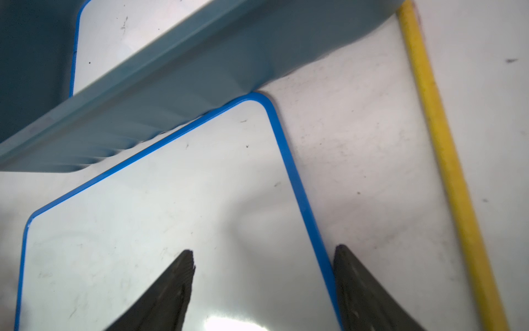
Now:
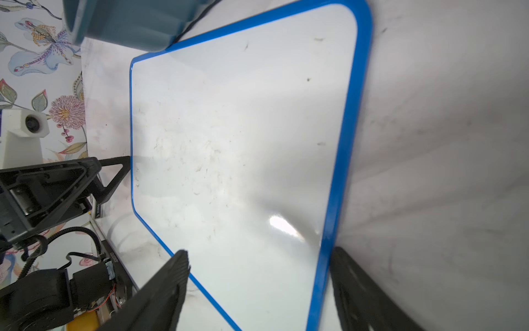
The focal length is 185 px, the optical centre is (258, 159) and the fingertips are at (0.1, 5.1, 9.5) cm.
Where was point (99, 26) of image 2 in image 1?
[18, 157]
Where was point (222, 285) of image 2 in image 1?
out of view
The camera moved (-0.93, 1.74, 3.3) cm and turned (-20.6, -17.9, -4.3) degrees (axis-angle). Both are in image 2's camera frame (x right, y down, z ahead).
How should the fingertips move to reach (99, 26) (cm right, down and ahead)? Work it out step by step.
In image 1: (18, 157)
Lens distortion: small, but non-square pixels can throw off triangulation
Estimated depth ≈ 14.0 cm
Right of the camera ≈ -12.1 cm
Down from the camera ≈ -9.4 cm
From the fingertips = (right, down, depth) - fingertips = (-12.1, -9.4, 14.0) - (0.1, 5.1, 9.5) = (-12.2, -14.5, 4.5) cm
Between the fingers? no
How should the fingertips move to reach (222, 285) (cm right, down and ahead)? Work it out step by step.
In image 1: out of view, so can't triangulate
Estimated depth ≈ 15.8 cm
Right of the camera ≈ -3.1 cm
Down from the camera ≈ 10.1 cm
From the fingertips = (right, down, depth) - fingertips = (-3.1, 10.1, 15.8) - (0.1, 5.1, 9.5) = (-3.2, 5.0, 6.3) cm
Between the fingers? no
